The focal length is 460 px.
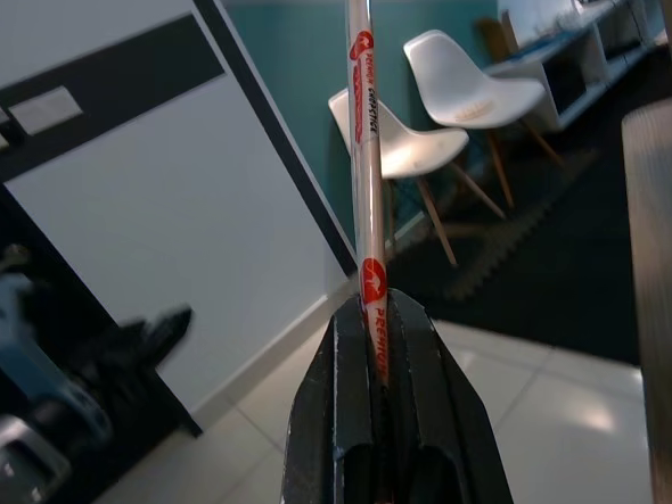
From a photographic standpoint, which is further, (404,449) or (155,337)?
(155,337)

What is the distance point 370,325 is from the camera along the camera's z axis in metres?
0.088

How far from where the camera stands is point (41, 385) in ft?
1.113

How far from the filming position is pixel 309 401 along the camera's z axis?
0.076 meters

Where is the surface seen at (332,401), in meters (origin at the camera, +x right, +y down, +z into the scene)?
(-0.001, 0.024, 0.075)

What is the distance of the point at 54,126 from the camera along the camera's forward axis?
1.247 metres

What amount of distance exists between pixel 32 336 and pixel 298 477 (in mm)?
346

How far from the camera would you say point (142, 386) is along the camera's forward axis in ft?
1.368

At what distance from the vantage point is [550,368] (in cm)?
107.6

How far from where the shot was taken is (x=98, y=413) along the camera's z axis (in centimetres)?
36.1

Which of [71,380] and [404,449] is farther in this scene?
[71,380]

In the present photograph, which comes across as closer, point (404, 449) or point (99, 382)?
point (404, 449)

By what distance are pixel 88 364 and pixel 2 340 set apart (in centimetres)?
7.4

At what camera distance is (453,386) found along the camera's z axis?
0.077 m

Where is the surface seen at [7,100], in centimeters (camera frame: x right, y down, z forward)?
(-84.8, -39.1, 119.0)

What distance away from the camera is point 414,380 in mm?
74

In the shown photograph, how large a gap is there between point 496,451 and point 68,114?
1.469 m

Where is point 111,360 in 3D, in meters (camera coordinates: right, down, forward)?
(-0.192, 0.092, 0.398)

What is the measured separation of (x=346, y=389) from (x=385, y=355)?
0.047 feet

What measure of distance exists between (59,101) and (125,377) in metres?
1.141
